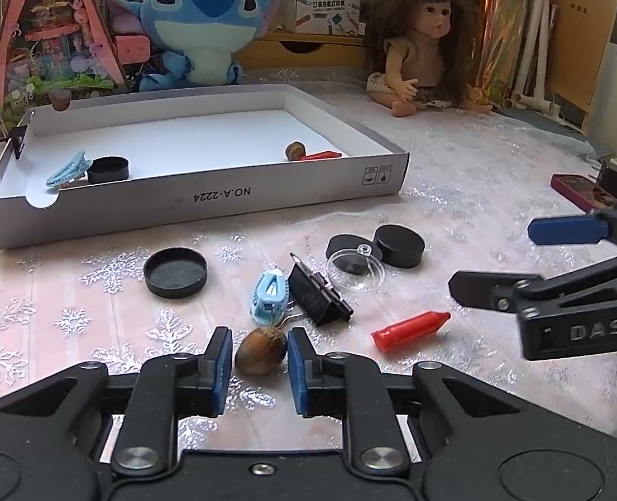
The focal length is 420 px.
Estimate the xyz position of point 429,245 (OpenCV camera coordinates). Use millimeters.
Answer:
(81, -3, 273)

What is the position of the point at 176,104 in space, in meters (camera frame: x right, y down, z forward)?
(-0.140, -0.159, 0.414)

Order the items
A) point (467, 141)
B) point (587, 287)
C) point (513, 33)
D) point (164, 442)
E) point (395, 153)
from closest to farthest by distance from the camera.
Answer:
point (164, 442)
point (587, 287)
point (395, 153)
point (467, 141)
point (513, 33)

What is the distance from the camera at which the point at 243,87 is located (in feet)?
1.456

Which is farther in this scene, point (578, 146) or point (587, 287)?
point (578, 146)

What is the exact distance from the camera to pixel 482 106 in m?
0.607

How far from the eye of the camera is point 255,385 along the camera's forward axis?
16.2 centimetres

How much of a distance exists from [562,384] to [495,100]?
0.736 metres

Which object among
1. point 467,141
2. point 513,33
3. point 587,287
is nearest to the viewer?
point 587,287

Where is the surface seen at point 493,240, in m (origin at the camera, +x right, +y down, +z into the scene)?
(0.140, -0.006, 0.291)

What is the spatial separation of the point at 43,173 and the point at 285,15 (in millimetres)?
446

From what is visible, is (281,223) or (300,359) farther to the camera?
(281,223)

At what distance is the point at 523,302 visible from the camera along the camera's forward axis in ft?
0.514

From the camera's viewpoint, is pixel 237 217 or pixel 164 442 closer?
pixel 164 442

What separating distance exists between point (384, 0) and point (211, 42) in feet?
0.888

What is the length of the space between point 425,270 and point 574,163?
1.364 feet

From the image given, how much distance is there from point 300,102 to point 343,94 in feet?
0.456

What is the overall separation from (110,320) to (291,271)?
93mm

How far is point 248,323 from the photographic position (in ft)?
0.627

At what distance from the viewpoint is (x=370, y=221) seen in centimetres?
28.2

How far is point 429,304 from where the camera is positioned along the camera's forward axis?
222 mm

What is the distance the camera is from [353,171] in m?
0.293

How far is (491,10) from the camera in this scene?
2.139ft
